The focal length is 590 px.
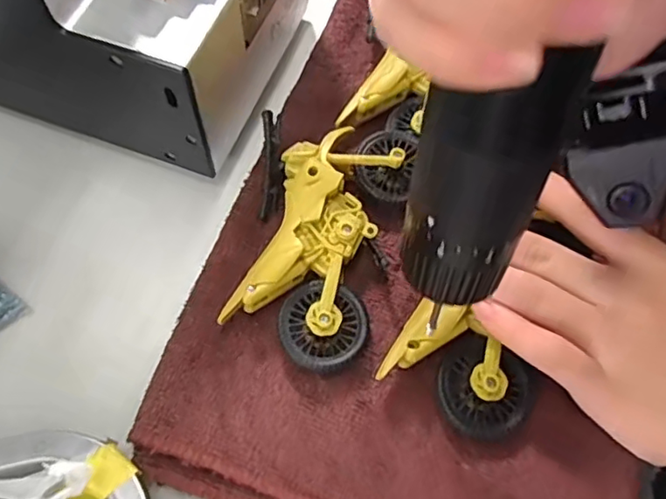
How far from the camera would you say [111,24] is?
0.225m

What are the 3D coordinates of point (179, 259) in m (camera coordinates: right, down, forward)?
(-0.073, 0.005, 0.276)

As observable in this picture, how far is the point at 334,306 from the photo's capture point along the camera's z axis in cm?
24.3

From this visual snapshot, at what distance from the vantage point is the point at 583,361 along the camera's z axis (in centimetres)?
22.8

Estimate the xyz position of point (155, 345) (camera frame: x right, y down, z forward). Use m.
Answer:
(-0.078, 0.042, 0.255)

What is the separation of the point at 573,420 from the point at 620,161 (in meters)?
0.114

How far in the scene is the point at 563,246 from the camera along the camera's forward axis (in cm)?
24.2

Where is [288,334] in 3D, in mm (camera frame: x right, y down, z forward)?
(-19, 35, 243)

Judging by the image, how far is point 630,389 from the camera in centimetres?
22.8

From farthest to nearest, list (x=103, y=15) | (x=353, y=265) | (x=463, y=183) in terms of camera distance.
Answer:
(x=353, y=265), (x=103, y=15), (x=463, y=183)

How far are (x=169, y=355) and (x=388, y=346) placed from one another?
0.091 meters

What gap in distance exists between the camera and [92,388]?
240 mm

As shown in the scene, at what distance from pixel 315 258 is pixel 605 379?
4.86 inches

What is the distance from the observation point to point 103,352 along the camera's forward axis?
0.251 meters

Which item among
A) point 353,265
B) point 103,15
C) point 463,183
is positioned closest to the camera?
point 463,183

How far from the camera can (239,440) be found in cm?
23.1

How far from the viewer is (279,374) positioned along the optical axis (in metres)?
0.245

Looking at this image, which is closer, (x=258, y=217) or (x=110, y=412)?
(x=110, y=412)

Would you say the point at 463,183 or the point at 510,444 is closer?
the point at 463,183

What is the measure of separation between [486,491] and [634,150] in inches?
5.34

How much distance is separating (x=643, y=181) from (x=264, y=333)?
0.508ft

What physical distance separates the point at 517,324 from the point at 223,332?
12.0 cm

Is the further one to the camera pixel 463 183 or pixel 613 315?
pixel 613 315
